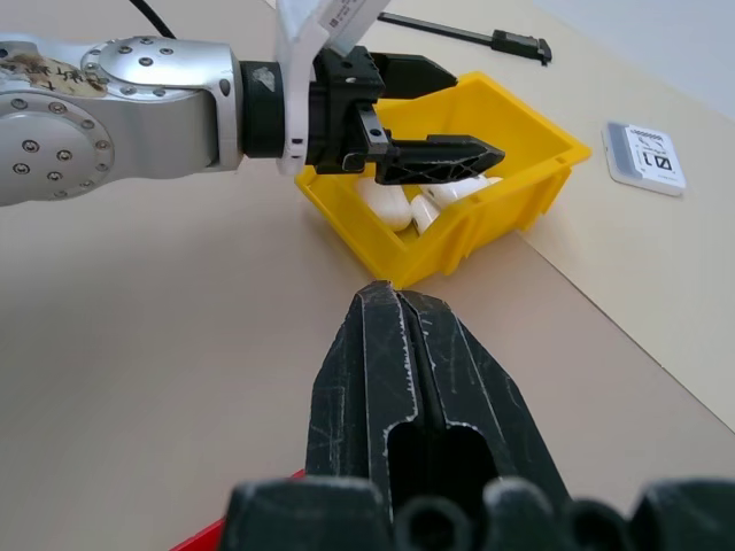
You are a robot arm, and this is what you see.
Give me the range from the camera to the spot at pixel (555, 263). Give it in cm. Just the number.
35.0

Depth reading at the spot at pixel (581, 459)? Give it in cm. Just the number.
25.5

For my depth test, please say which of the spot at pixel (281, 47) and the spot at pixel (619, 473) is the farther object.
spot at pixel (619, 473)

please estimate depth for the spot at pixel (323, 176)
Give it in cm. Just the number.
31.1

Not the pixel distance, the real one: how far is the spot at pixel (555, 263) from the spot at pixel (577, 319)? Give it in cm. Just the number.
5.1

